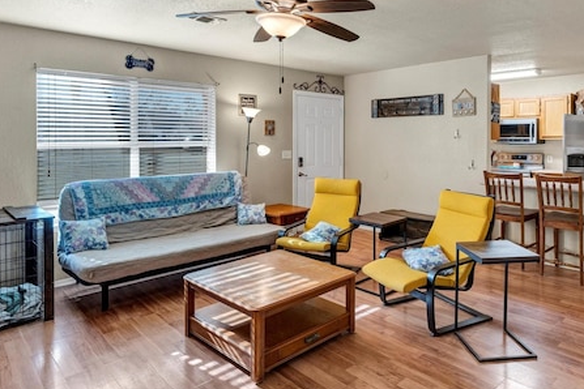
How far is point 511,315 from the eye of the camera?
3.27 meters

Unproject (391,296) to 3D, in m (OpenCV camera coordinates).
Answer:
(0.91, 0.92, 3.77)

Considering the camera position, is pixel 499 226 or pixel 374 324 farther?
pixel 499 226

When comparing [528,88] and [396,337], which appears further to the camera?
[528,88]

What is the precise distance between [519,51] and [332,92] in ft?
9.26

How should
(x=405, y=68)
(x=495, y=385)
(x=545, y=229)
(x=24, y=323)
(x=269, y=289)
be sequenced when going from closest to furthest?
(x=495, y=385) < (x=269, y=289) < (x=24, y=323) < (x=545, y=229) < (x=405, y=68)

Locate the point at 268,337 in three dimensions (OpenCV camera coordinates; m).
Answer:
(-0.14, 0.91, 2.78)

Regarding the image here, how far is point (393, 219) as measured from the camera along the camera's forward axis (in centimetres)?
430

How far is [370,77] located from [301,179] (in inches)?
75.2

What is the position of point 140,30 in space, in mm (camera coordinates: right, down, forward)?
(-1421, -1562, 4021)

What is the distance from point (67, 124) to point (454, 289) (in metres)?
3.89

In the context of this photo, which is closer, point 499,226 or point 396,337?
point 396,337

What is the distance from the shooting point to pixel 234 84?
5.40 metres

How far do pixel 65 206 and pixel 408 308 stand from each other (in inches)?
125

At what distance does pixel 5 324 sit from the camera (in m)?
3.48

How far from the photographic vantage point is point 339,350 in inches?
113

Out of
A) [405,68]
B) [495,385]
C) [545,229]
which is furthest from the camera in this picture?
[405,68]

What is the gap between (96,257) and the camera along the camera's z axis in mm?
3709

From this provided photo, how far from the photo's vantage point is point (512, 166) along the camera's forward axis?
6980 mm

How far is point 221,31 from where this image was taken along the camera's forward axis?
3.98 metres

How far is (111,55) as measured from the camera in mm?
4485

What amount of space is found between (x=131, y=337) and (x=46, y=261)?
0.98 m

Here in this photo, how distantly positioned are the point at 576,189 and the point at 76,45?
5234mm
